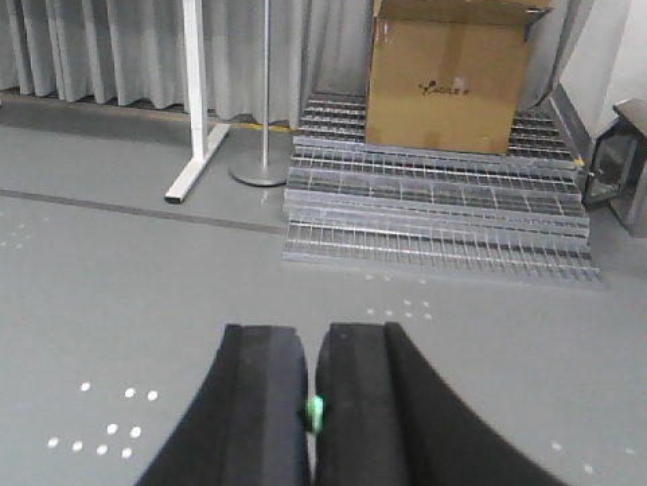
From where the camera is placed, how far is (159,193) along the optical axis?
2.306 meters

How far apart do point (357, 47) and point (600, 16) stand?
37.13 inches

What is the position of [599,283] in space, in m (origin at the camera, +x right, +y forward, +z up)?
(0.813, 1.999, -0.117)

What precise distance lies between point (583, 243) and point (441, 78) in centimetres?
67.6

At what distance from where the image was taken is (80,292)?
71.84 inches

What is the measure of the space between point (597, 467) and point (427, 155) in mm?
1120

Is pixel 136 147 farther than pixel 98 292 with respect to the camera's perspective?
Yes

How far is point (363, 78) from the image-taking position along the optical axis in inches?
109.12

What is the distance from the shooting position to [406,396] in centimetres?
10.1

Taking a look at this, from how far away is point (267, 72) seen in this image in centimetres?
226.8

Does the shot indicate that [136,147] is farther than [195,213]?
Yes

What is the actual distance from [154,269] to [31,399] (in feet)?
1.729

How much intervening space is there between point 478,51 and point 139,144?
53.70 inches

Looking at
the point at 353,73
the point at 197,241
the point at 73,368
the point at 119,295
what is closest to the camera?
the point at 73,368

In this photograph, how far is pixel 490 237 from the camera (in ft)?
6.910

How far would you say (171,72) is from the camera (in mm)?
2801

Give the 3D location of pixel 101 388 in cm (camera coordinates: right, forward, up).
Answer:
(-50.6, 154.0, -33.0)

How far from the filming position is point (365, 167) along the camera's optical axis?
7.329 ft

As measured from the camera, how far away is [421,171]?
222.9 centimetres

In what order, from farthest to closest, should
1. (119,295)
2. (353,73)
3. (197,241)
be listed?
(353,73) > (197,241) > (119,295)

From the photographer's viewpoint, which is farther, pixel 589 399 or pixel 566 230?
pixel 566 230

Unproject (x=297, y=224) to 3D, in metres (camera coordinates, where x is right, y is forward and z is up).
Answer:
(-0.083, 2.147, 0.062)

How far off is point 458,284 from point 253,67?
1347mm
